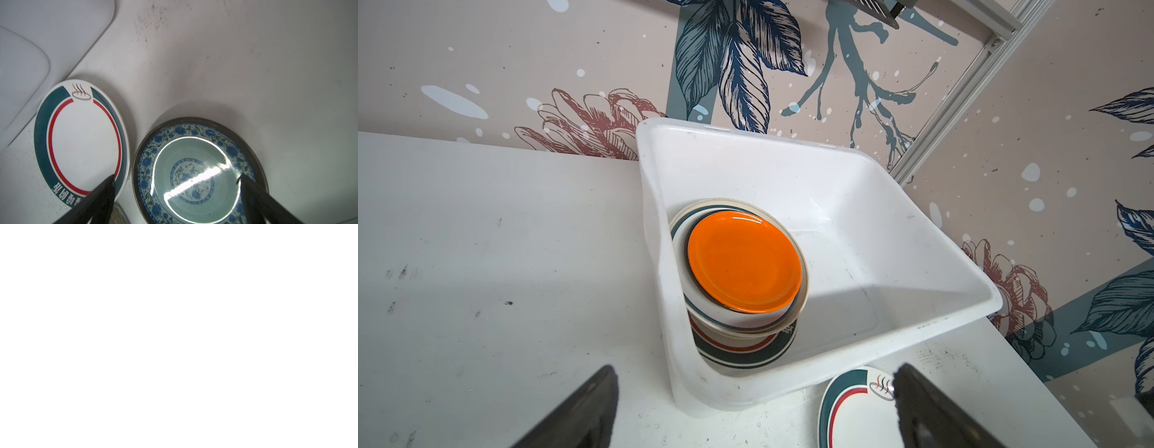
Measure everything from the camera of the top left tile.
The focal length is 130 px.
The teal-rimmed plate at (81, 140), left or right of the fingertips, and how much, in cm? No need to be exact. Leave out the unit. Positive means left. 15
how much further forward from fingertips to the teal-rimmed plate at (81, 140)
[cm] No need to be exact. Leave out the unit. 9
